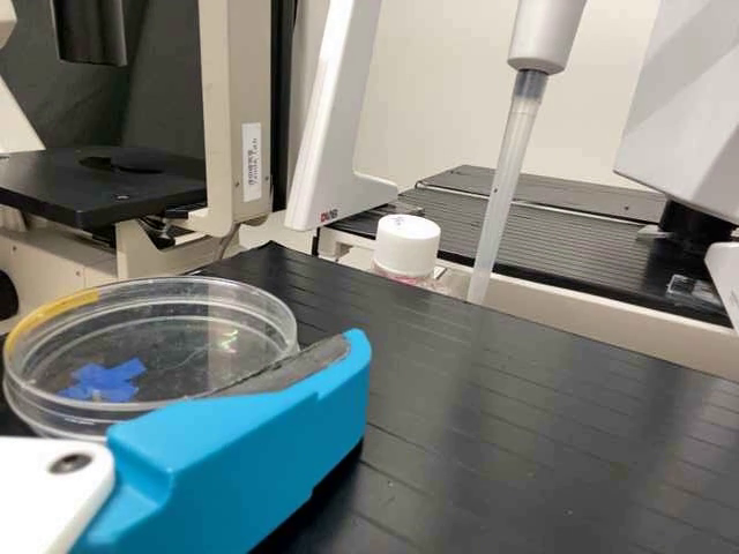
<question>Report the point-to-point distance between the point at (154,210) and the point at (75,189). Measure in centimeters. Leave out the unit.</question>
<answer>6.9</answer>
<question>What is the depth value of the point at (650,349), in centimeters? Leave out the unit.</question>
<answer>32.7</answer>
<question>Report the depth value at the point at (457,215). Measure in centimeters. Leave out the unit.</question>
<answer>52.2</answer>
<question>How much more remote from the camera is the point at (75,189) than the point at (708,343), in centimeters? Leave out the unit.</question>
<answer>10.9</answer>
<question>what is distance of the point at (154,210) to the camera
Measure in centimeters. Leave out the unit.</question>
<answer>41.2</answer>
